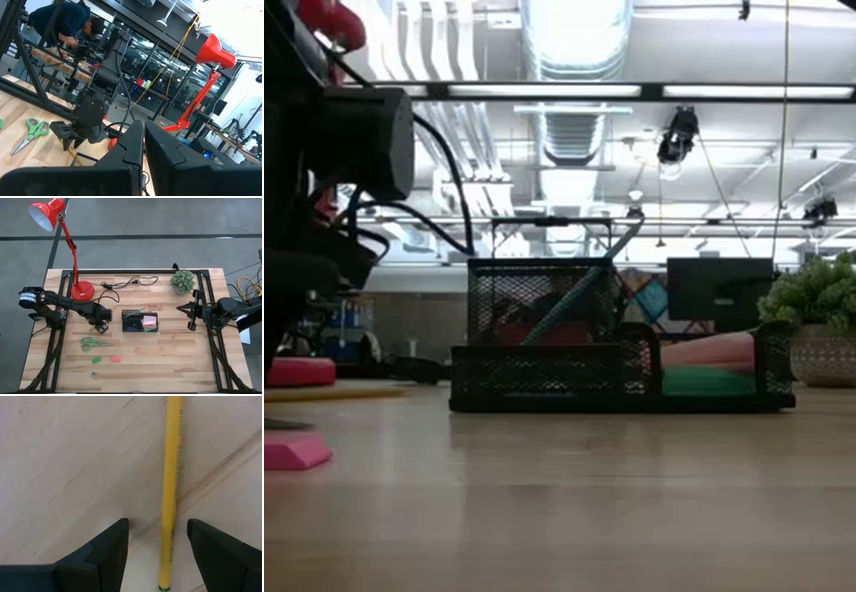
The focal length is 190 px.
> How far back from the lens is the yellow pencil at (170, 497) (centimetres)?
9.6cm.
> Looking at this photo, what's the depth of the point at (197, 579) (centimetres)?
11.6cm.
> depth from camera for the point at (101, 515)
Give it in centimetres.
10.6cm.
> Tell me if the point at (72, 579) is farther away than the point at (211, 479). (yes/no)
No.
